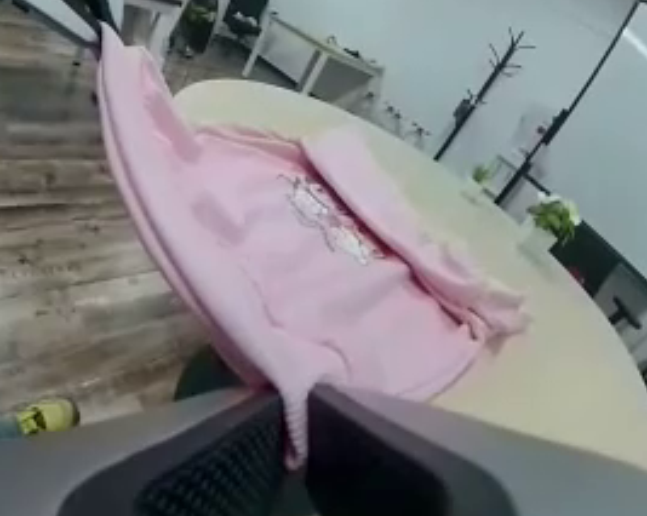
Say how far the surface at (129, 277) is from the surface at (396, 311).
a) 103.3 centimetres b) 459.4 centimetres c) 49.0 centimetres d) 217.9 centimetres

a

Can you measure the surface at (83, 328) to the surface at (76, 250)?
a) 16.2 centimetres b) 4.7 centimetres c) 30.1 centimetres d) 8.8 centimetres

c

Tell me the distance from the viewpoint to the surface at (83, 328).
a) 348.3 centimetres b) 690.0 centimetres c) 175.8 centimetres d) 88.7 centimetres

d

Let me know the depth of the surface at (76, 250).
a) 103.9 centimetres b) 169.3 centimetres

a

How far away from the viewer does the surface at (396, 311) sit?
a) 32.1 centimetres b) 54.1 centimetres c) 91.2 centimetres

a

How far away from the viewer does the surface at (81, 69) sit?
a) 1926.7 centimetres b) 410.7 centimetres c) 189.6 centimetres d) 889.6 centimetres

c

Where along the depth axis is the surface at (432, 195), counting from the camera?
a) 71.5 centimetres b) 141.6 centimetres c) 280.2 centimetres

a

